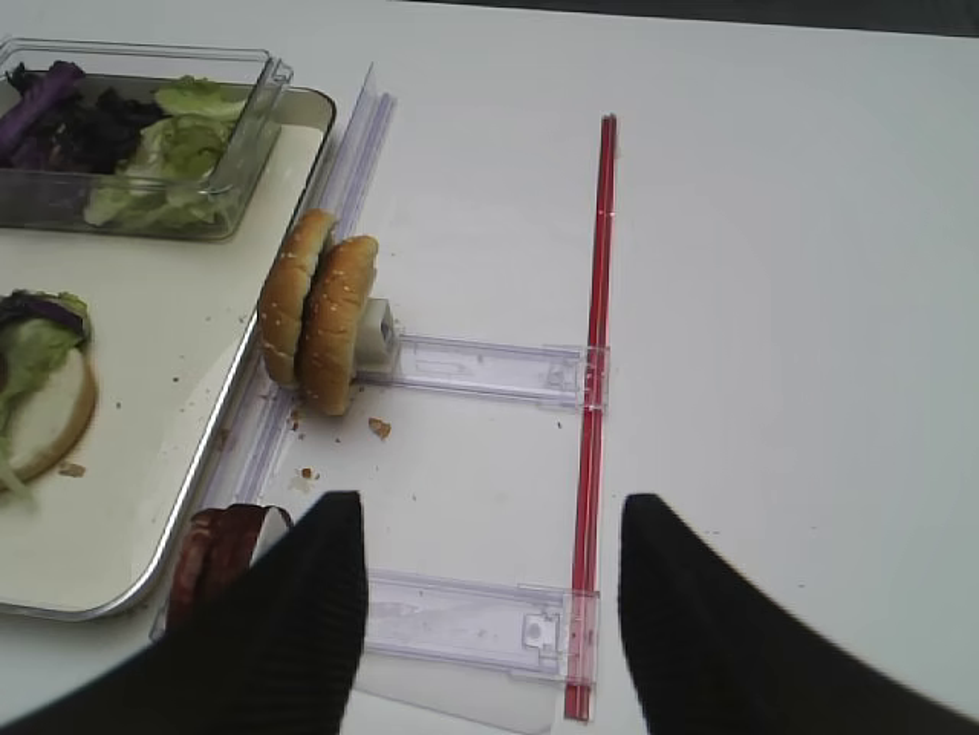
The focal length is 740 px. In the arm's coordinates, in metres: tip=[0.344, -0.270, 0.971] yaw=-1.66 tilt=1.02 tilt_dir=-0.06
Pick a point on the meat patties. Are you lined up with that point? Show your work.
Meat patties: pixel (216, 559)
Where the gripper would land if lowered straight down: below the picture
Error right in the picture ≈ -0.109 m
Error up in the picture ≈ 0.051 m
Picture right, in the arm's axes = (cos(yaw), sin(yaw)) = (cos(-1.66), sin(-1.66)) = (-0.089, -0.996)
Picture up, in the arm's axes = (-sin(yaw), cos(yaw)) = (0.996, -0.089)
Move = error right × picture right + error up × picture up = -0.109 × (-0.089, -0.996) + 0.051 × (0.996, -0.089) = (0.060, 0.104) m
New position = tip + move = (0.344, -0.270) + (0.060, 0.104) = (0.404, -0.166) m
Length of the move = √(0.060² + 0.104²) = 0.120 m
Lined up (within 0.02 m)? 0.120 ≥ 0.02, so no
